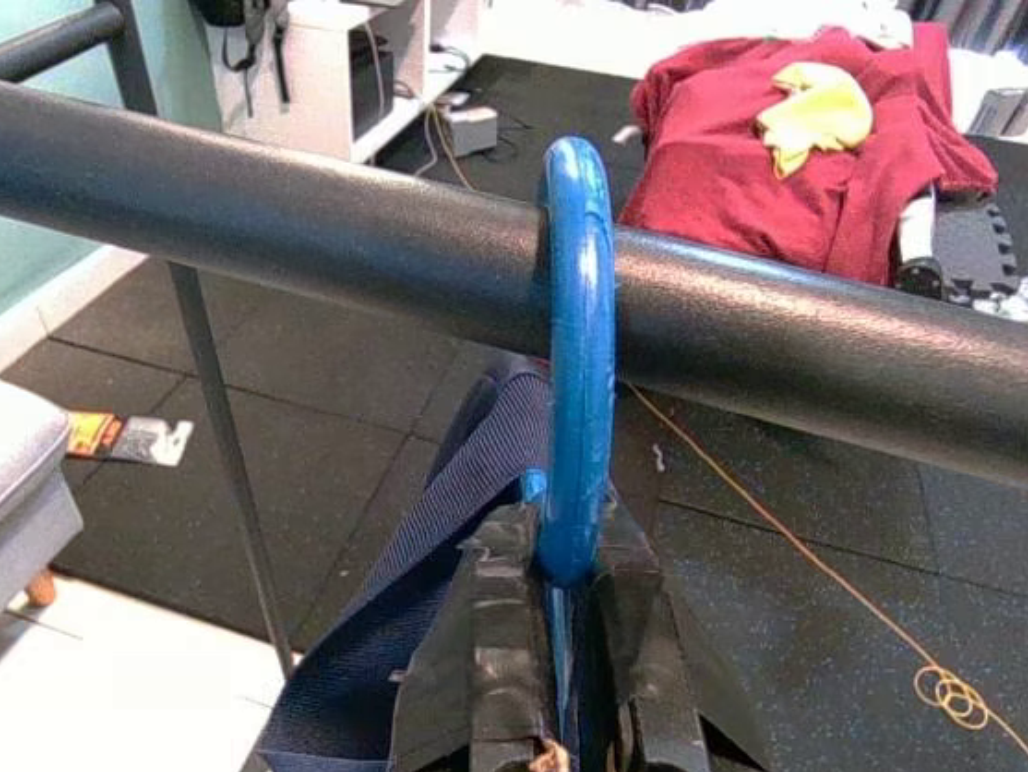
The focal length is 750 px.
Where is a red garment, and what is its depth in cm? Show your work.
Position in the image: (733, 181)
Edges: (645, 170), (975, 149)
Size in the image = √((975 − 645)² + (170 − 149)²) = 331 px
Actual size ≈ 55.2 cm
Depth = focal length × actual size ÷ size in the image = 750 × 55.2 ÷ 331 = 125.1 cm
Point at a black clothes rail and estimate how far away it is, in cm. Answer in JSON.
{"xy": [209, 202], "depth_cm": 11.2}
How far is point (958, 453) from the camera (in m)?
0.104
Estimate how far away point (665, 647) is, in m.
0.072
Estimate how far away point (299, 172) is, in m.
0.112
